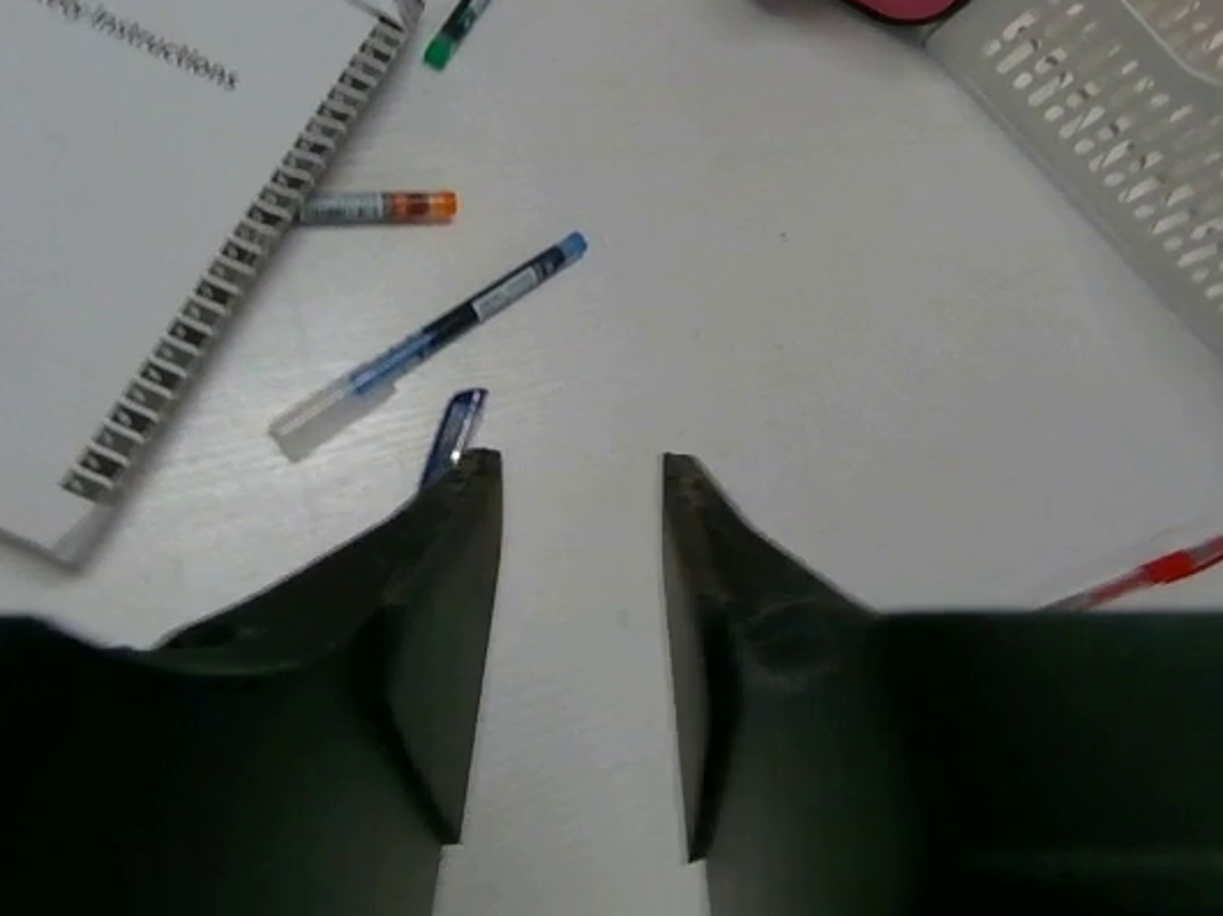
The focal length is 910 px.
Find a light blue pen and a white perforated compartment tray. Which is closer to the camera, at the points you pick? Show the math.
Light blue pen: pixel (434, 347), depth: about 33.4 cm
White perforated compartment tray: pixel (1184, 111), depth: about 43.2 cm
Depths: 33.4 < 43.2
Answer: light blue pen
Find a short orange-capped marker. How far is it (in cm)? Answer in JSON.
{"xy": [379, 208], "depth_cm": 33.6}
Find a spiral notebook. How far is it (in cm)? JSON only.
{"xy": [54, 155], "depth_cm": 30.4}
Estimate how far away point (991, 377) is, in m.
0.441
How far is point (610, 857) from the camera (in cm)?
31.2
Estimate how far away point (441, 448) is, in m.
0.325
